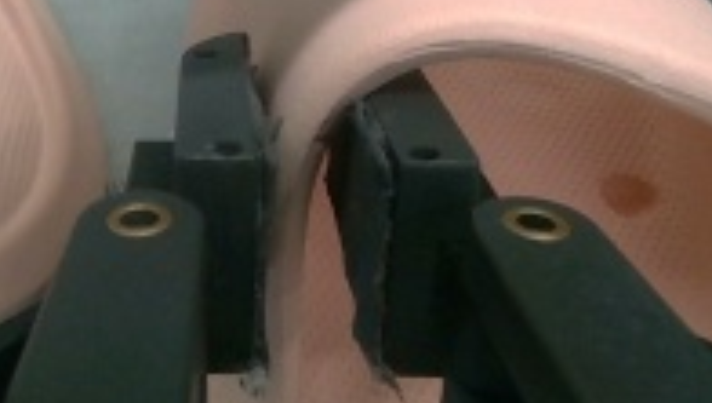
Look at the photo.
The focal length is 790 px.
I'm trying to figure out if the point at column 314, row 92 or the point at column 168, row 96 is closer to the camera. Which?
the point at column 314, row 92
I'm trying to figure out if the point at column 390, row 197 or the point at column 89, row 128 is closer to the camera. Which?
the point at column 390, row 197
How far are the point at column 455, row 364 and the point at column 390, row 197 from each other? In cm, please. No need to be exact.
2 cm
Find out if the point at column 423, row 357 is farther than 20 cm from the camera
no
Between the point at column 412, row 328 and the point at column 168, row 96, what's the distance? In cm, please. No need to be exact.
13 cm
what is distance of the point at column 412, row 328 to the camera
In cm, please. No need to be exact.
9 cm
